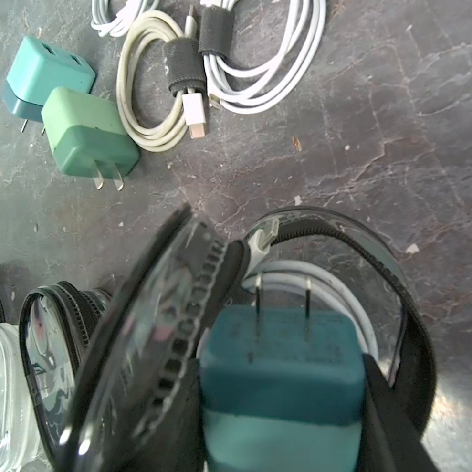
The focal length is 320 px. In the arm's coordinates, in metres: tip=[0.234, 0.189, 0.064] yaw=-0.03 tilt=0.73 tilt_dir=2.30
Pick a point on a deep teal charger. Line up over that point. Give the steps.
Deep teal charger: at (282, 372)
Where the gripper would land: (273, 385)
Offset right in the picture: about 0.012 m
Offset up in the picture: about 0.012 m
Picture right, in the arm's axes = (cos(yaw), sin(yaw)) = (cos(-0.03), sin(-0.03)) = (1.000, -0.030)
Picture up, in the arm's axes = (-sin(yaw), cos(yaw)) = (0.030, 1.000)
Move = offset right * picture right + offset up * picture up = 0.012 * (1.000, -0.030) + 0.012 * (0.030, 1.000) = (0.012, 0.012) m
Target = tip + move = (0.234, 0.189) + (0.012, 0.012) = (0.246, 0.201) m
Distance to move = sqrt(0.012^2 + 0.012^2) = 0.017 m
Lined up before the move (within 0.02 m)? 0.017 < 0.02, so yes
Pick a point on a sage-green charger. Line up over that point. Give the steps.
Sage-green charger: at (86, 139)
Where the gripper would land: (273, 385)
Offset right in the picture: about -0.132 m
Offset up in the picture: about 0.086 m
Picture right, in the arm's axes = (cos(yaw), sin(yaw)) = (cos(-0.03), sin(-0.03)) = (1.000, -0.030)
Picture up, in the arm's axes = (-sin(yaw), cos(yaw)) = (0.030, 1.000)
Move = offset right * picture right + offset up * picture up = -0.132 * (1.000, -0.030) + 0.086 * (0.030, 1.000) = (-0.129, 0.090) m
Target = tip + move = (0.234, 0.189) + (-0.129, 0.090) = (0.105, 0.279) m
Distance to move = sqrt((-0.129)^2 + 0.090^2) = 0.157 m
Lined up before the move (within 0.02 m)? 0.157 >= 0.02, so no
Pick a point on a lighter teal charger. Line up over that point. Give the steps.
Lighter teal charger: at (47, 69)
Where the gripper would land: (273, 385)
Offset right in the picture: about -0.180 m
Offset up in the picture: about 0.134 m
Picture right, in the arm's axes = (cos(yaw), sin(yaw)) = (cos(-0.03), sin(-0.03)) = (1.000, -0.030)
Picture up, in the arm's axes = (-sin(yaw), cos(yaw)) = (0.030, 1.000)
Move = offset right * picture right + offset up * picture up = -0.180 * (1.000, -0.030) + 0.134 * (0.030, 1.000) = (-0.176, 0.139) m
Target = tip + move = (0.234, 0.189) + (-0.176, 0.139) = (0.058, 0.328) m
Distance to move = sqrt((-0.176)^2 + 0.139^2) = 0.224 m
Lined up before the move (within 0.02 m)? 0.224 >= 0.02, so no
